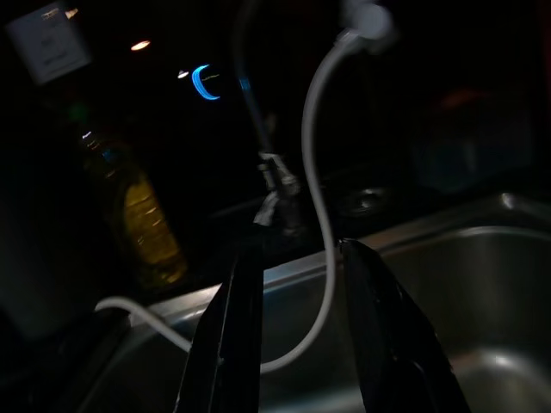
**How far back from the lens is pixel (497, 374)?**
Its depth is about 0.392 meters.

**Could you check if pixel (334, 306) is closer to the camera than 0.7 meters?**
Yes

**Check whether the distance from the camera to pixel (5, 297) is below 0.3 meters.**
No

**Estimate depth: pixel (92, 145).**
It's about 0.428 meters away.

